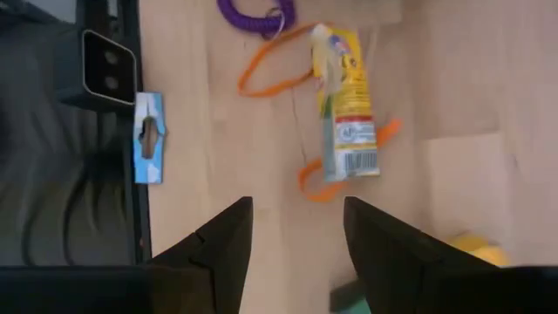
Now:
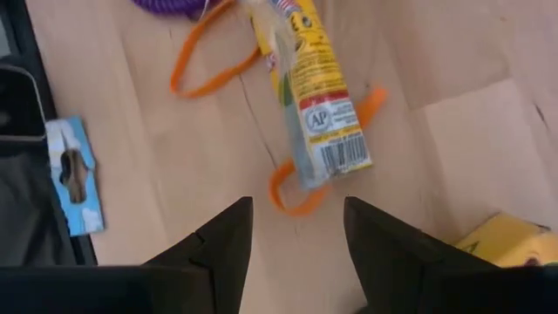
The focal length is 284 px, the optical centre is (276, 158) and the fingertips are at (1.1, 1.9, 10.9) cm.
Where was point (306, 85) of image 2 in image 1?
[343, 107]
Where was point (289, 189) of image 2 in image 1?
[313, 180]
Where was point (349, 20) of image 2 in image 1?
[384, 64]
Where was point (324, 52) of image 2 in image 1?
[361, 86]
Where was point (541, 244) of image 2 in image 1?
[493, 254]
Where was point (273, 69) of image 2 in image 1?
[320, 90]
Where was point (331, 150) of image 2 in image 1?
[352, 157]
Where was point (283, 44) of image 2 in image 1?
[332, 73]
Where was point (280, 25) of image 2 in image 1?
[333, 60]
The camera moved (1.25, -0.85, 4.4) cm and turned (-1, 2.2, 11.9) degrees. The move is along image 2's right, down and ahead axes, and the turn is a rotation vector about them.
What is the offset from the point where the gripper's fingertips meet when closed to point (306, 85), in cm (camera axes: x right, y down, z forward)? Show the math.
Same point in image 1: (343, 107)
Lens distortion: small
Corrected for the turn = (343, 107) rotated by (1, -2.2, -11.9) degrees = (320, 91)
Parallax in x = 320 - 306 = 14 px
Pixels from centre = 320 - 276 = 44 px
Depth = (focal length * move right - pixels from centre * move ahead) / parallax = (284 * 1.25 - 44 * 4.4) / 14 = (355 - 193.6) / 14 = 161.4 / 14 = 11.5 cm
Right of the camera = (x - centre x) * depth / focal length = (306 - 276) * 11.5 / 284 = 1.2 cm
Down from the camera = (y - centre y) * depth / focal length = (85 - 158) * 11.5 / 284 = -3.0 cm
From the fingertips = (right, down, depth) - fingertips = (1.2, -3.0, 11.5) - (1.1, 1.9, 10.9) = (0.1, -4.9, 0.6) cm
Is that point where the fingertips would close? no
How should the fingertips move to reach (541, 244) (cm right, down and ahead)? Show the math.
Same point in image 1: (493, 254)
Lens distortion: small
Corrected for the turn = (493, 254) rotated by (1, -2.2, -11.9) degrees = (489, 202)
Parallax in x = 489 - 541 = -52 px
Pixels from centre = 489 - 276 = 213 px
Depth = (focal length * move right - pixels from centre * move ahead) / parallax = (284 * 1.25 - 213 * 4.4) / (-52) = (355 - 937.2) / (-52) = -582.2 / (-52) = 11.2 cm
Right of the camera = (x - centre x) * depth / focal length = (541 - 276) * 11.2 / 284 = 10.5 cm
Down from the camera = (y - centre y) * depth / focal length = (244 - 158) * 11.2 / 284 = 3.4 cm
From the fingertips = (right, down, depth) - fingertips = (10.5, 3.4, 11.2) - (1.1, 1.9, 10.9) = (9.4, 1.5, 0.3) cm
Is that point where the fingertips would close? no
